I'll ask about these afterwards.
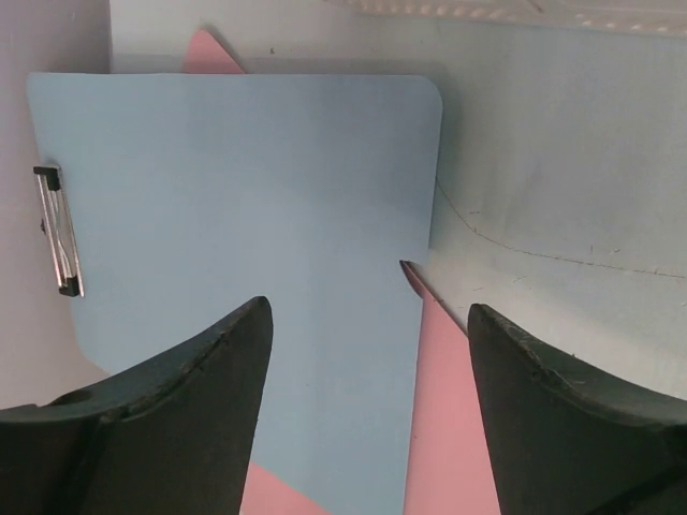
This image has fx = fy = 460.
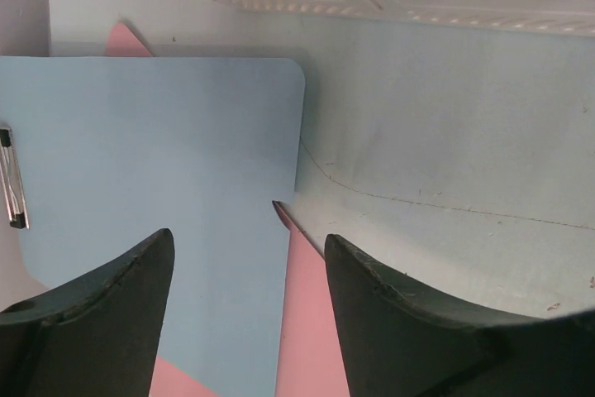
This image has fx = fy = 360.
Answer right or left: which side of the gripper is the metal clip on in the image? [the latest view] Left
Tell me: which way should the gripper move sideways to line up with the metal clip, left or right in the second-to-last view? Left
